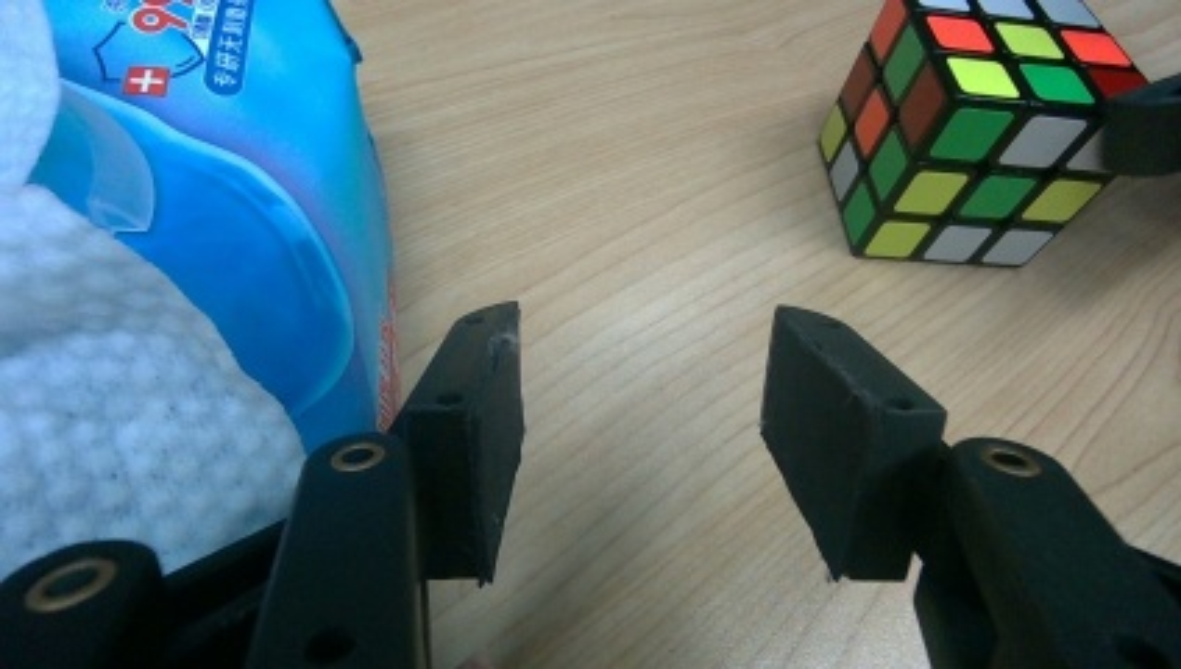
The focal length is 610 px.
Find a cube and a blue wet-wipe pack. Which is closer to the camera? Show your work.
Cube: at (979, 126), depth ≈ 14.6 cm
Blue wet-wipe pack: at (238, 182), depth ≈ 10.0 cm
Comparison: 10.0 < 14.6
Closer to the camera: blue wet-wipe pack
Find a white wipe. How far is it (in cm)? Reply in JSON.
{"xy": [123, 405], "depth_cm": 7.2}
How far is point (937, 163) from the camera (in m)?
0.155
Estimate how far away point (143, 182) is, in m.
0.093
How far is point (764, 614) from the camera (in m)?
0.128
